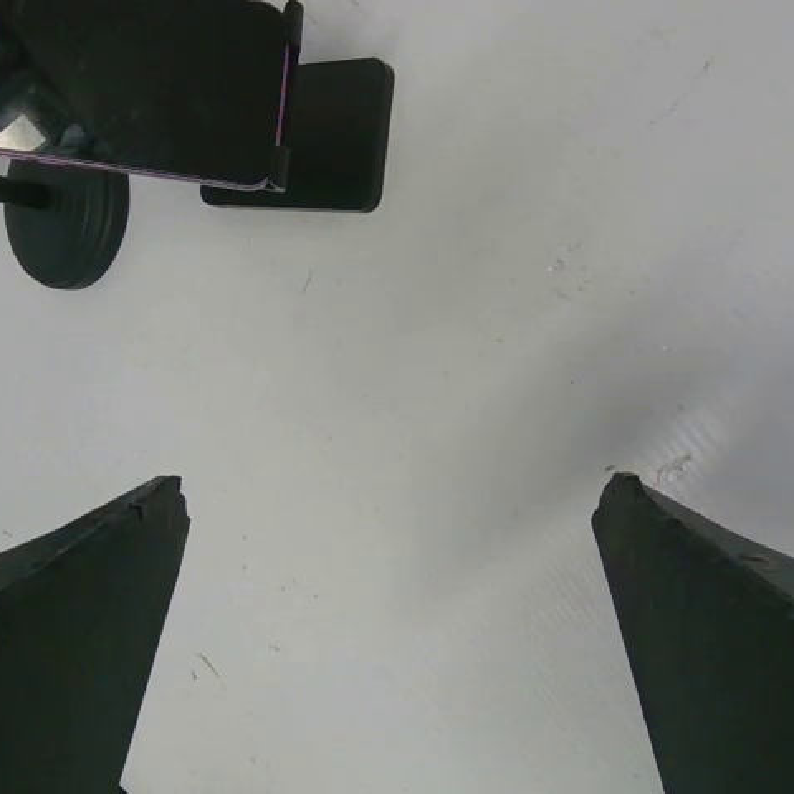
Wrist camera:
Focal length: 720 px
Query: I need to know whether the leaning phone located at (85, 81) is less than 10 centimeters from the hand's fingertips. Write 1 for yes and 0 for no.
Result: 0
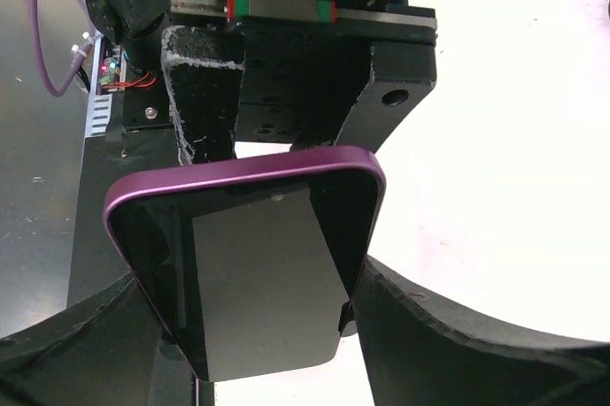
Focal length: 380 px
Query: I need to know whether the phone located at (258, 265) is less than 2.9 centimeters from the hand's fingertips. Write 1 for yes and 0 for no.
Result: 0
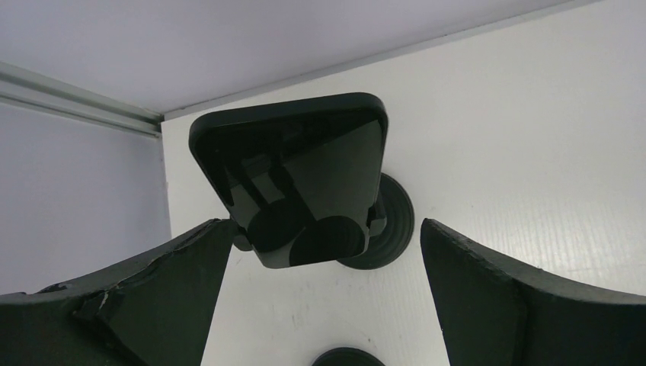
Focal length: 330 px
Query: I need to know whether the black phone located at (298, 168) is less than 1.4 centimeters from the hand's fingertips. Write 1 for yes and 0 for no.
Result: 0
